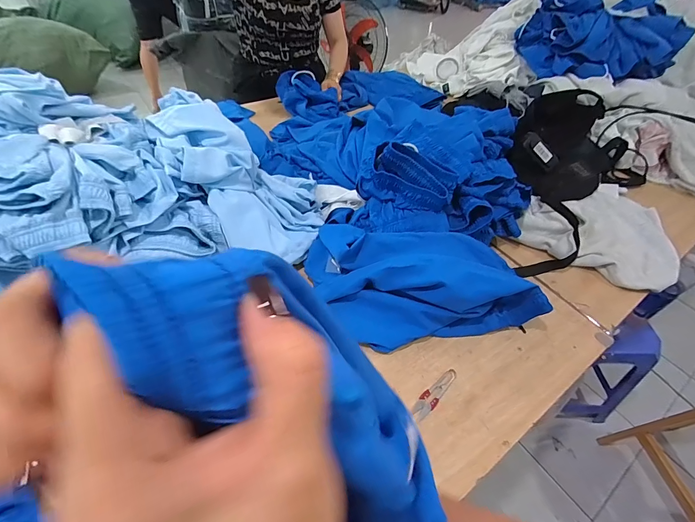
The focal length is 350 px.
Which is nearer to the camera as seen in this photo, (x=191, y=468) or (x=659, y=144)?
(x=191, y=468)

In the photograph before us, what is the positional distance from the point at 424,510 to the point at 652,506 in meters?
1.388

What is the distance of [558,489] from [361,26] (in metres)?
2.022

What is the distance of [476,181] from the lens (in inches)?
26.12

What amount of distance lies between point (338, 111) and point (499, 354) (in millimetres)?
873

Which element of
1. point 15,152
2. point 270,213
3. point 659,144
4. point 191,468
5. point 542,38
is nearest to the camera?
point 191,468

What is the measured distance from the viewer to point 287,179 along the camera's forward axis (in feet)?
2.724

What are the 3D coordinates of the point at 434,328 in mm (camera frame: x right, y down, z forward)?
(151, 117, 604)

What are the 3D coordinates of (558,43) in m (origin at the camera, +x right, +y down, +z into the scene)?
(0.628, -0.648, 0.994)

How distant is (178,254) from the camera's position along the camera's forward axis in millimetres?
638

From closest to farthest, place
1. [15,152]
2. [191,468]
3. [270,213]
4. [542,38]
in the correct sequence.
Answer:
[191,468] → [15,152] → [270,213] → [542,38]

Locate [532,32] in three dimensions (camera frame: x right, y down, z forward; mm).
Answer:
(597, -735, 1081)

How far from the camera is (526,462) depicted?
45.41 inches

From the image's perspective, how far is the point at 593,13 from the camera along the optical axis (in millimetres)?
956

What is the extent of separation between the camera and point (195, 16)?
1925mm

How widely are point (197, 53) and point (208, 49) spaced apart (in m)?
0.082

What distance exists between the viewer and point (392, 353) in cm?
60.4

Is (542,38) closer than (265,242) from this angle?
No

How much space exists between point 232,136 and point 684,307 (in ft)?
6.651

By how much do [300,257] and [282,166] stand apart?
30.7cm

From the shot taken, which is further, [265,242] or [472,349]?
[265,242]

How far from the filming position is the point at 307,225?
749 millimetres

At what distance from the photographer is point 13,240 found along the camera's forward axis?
516 mm
